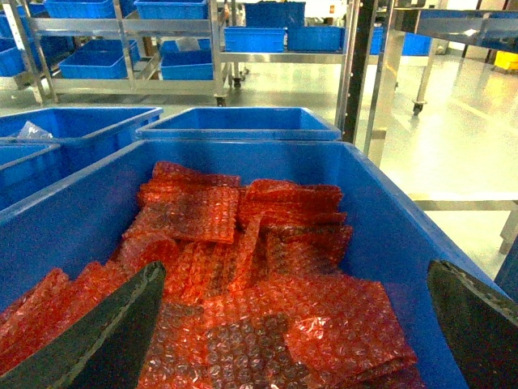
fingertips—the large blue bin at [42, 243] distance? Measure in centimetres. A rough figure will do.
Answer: 27 cm.
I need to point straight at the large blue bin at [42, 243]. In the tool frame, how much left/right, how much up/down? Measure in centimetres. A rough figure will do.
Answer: Left 21 cm, down 10 cm.
